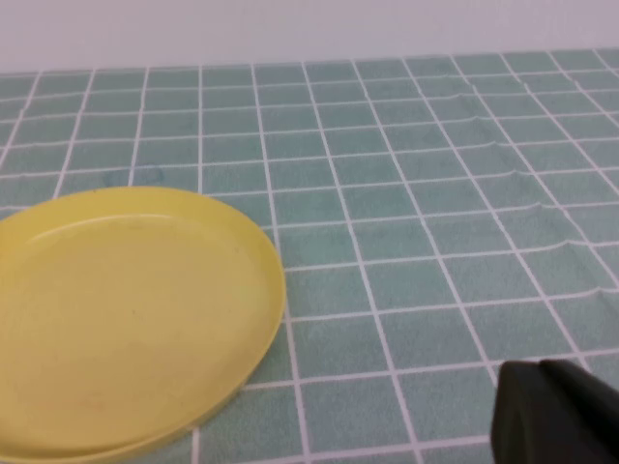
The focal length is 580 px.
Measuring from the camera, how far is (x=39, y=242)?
0.331 metres

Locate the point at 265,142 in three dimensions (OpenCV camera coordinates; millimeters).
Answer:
(-25, -68, 410)

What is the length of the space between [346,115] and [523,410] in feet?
1.199

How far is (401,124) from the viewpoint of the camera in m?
0.431

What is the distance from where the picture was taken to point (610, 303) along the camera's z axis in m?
0.311

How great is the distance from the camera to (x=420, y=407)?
0.261 metres

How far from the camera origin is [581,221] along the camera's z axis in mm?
357

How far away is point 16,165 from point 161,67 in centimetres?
15.4

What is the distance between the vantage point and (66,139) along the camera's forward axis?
16.01 inches

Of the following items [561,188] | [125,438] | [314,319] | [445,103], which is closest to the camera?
[125,438]

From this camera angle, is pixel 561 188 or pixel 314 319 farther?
pixel 561 188

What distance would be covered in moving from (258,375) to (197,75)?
290mm

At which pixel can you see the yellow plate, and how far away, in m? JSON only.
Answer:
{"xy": [127, 309], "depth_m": 0.298}

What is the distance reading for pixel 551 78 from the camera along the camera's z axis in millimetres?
486

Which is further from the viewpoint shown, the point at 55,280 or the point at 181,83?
the point at 181,83

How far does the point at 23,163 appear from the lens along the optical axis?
0.385 meters

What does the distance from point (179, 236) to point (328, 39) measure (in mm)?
238

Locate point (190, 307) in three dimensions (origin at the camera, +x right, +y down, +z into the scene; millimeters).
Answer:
(-57, 35, 299)
